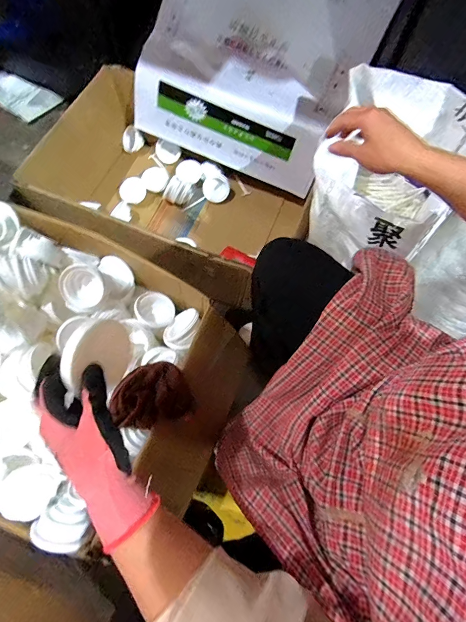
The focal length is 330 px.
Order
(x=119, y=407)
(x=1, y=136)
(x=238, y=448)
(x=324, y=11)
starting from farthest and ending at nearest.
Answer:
1. (x=1, y=136)
2. (x=324, y=11)
3. (x=238, y=448)
4. (x=119, y=407)

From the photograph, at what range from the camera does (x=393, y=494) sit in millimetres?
282

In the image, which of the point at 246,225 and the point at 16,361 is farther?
the point at 246,225

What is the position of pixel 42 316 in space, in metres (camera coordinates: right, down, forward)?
(-0.362, 0.010, 0.624)

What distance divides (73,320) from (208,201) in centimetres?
60.8

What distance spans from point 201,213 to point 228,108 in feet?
0.975

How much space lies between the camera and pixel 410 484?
0.264 meters

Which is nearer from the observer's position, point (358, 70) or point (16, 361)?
point (16, 361)

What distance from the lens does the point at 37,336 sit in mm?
623

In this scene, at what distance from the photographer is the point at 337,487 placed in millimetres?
395

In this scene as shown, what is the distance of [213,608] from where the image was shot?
10.94 inches

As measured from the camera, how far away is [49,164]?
99.8 cm

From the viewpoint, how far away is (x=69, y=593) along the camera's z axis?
530 millimetres

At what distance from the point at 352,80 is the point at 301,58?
0.691 ft

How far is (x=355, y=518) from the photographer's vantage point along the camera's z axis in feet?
1.193

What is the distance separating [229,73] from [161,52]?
18.9 centimetres

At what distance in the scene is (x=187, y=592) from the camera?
0.925 ft

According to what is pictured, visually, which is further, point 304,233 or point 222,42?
point 222,42

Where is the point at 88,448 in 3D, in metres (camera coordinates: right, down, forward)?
(-0.134, 0.128, 0.307)

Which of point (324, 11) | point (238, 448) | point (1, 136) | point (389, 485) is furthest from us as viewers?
point (1, 136)

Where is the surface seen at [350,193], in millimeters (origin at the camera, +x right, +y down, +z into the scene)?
(210, -209, 593)

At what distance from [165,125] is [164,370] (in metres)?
0.803

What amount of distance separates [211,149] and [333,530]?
0.979 m
